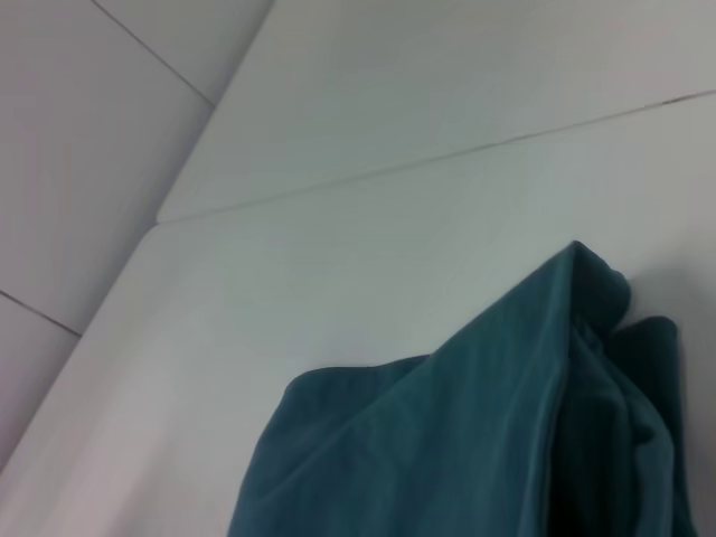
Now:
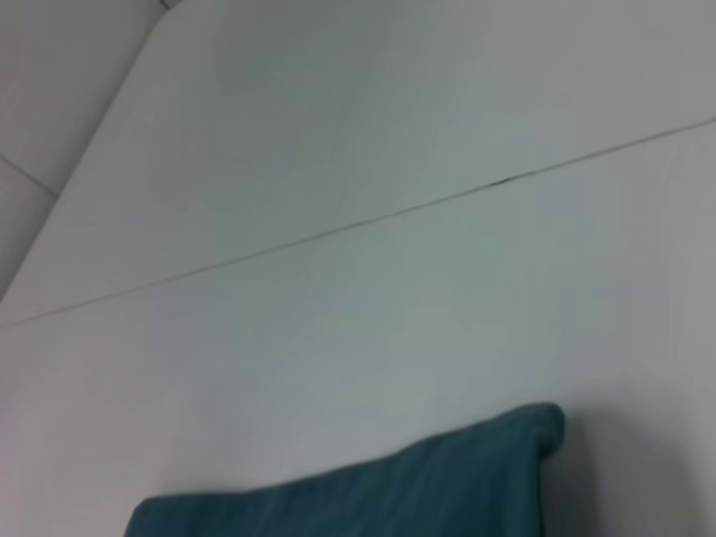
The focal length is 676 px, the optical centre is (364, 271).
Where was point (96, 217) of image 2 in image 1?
[254, 127]
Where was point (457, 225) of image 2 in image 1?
[617, 145]
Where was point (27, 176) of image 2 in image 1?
[192, 86]
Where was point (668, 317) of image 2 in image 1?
out of view
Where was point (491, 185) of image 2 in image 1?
[658, 106]
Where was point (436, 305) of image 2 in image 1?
[589, 221]
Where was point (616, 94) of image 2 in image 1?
out of view
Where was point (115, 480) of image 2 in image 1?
[273, 357]
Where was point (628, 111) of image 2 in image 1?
out of view
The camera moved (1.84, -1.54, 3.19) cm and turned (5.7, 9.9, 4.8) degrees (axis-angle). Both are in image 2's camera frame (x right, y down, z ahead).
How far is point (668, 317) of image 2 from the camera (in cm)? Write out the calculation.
Same point in image 1: out of view, so can't triangulate
Depth by eye ≈ 29.1 cm
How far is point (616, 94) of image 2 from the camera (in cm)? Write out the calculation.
Same point in image 1: out of view, so can't triangulate
Depth by eye ≈ 38.6 cm
